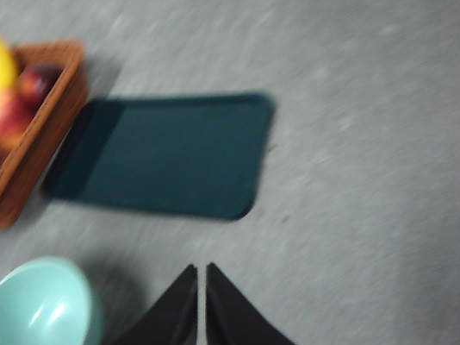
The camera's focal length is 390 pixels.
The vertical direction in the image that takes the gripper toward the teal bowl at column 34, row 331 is down.
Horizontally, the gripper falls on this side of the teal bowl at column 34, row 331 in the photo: right
